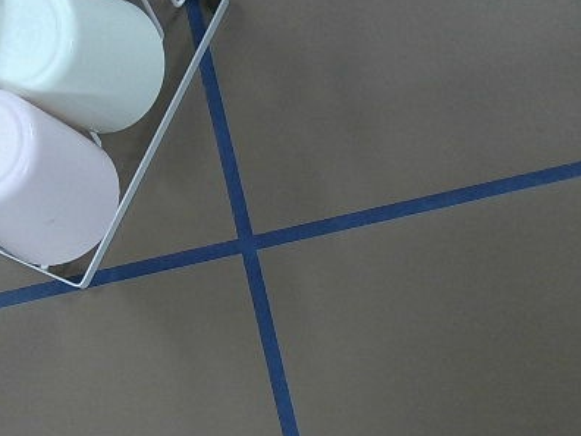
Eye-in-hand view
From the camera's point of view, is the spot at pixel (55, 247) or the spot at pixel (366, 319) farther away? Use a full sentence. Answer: Given the spot at pixel (366, 319) and the spot at pixel (55, 247), the farther one from the lens is the spot at pixel (366, 319).
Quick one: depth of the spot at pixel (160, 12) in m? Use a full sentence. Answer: From the lens, the spot at pixel (160, 12) is about 0.47 m away.
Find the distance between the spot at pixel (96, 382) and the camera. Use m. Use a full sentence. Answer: The spot at pixel (96, 382) is at a depth of 0.43 m.
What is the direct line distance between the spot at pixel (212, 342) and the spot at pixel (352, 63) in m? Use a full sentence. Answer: Between the spot at pixel (212, 342) and the spot at pixel (352, 63), the distance is 0.21 m.
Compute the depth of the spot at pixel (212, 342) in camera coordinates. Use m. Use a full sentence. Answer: The range from the camera to the spot at pixel (212, 342) is 0.43 m.
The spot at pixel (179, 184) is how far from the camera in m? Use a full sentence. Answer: The depth of the spot at pixel (179, 184) is 0.45 m.
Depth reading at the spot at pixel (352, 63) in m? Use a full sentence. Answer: In camera coordinates, the spot at pixel (352, 63) has a depth of 0.47 m.
